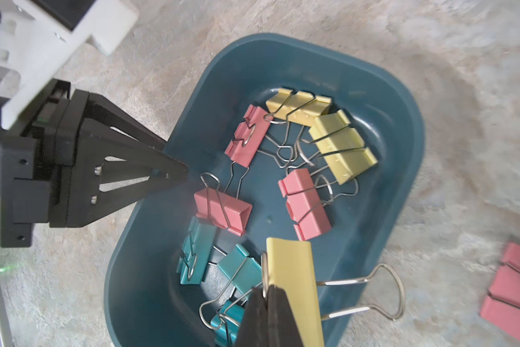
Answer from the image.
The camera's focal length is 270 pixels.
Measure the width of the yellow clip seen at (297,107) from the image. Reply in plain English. Best guess: 28 mm.
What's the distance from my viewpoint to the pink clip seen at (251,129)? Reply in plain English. Close to 242 mm.
